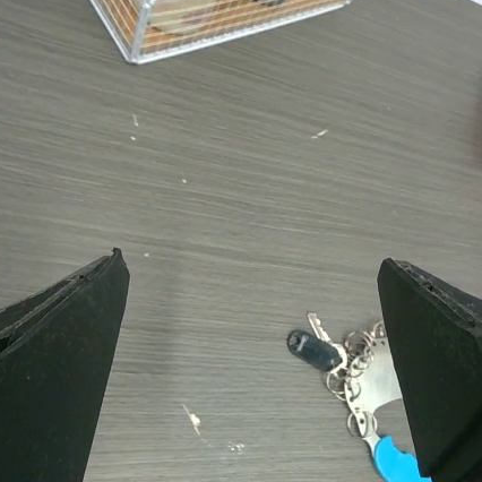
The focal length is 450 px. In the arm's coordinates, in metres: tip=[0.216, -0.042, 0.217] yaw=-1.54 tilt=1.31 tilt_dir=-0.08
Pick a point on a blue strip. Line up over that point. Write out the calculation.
Blue strip: pixel (397, 462)
Going straight down, the gripper lands at: (148, 341)
Gap right in the picture: about 0.212 m
Gap up in the picture: about -0.088 m
Picture right, in the arm's axes = (cos(yaw), sin(yaw)) = (cos(-1.54), sin(-1.54)) = (0.031, -1.000)
Picture up, in the arm's axes = (-sin(yaw), cos(yaw)) = (1.000, 0.031)
Move = gap right * picture right + gap up * picture up = 0.212 * (0.031, -1.000) + (-0.088) * (1.000, 0.031) = (-0.081, -0.215) m
Target = tip + move = (0.216, -0.042) + (-0.081, -0.215) = (0.135, -0.257) m
Length of the move = sqrt((-0.081)^2 + (-0.215)^2) = 0.230 m
Lined up before moving (within 0.02 m)? 0.230 >= 0.02, so no
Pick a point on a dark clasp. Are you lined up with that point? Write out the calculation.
Dark clasp: pixel (312, 349)
Going straight down, the gripper lands at: (148, 341)
Gap right in the picture: about 0.135 m
Gap up in the picture: about 0.000 m
Picture right, in the arm's axes = (cos(yaw), sin(yaw)) = (cos(-1.54), sin(-1.54)) = (0.031, -1.000)
Picture up, in the arm's axes = (-sin(yaw), cos(yaw)) = (1.000, 0.031)
Move = gap right * picture right + gap up * picture up = 0.135 * (0.031, -1.000) + 0.000 * (1.000, 0.031) = (0.004, -0.135) m
Target = tip + move = (0.216, -0.042) + (0.004, -0.135) = (0.220, -0.177) m
Length of the move = sqrt(0.004^2 + (-0.135)^2) = 0.135 m
Lined up (within 0.02 m)? 0.135 >= 0.02, so no
